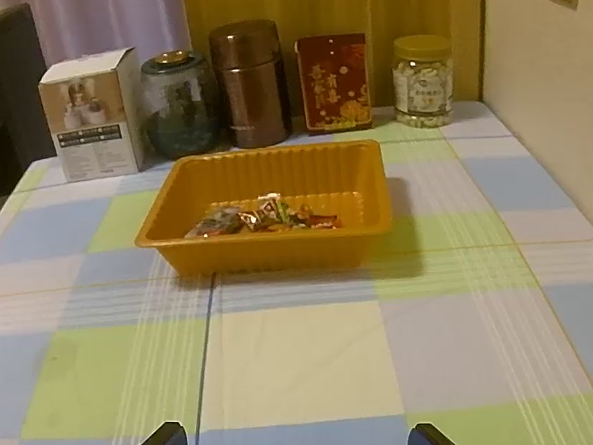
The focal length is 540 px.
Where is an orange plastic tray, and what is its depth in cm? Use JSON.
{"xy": [340, 181], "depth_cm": 69.4}
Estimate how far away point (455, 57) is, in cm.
85.6
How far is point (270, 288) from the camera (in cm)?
57.4
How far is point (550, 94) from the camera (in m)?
0.651
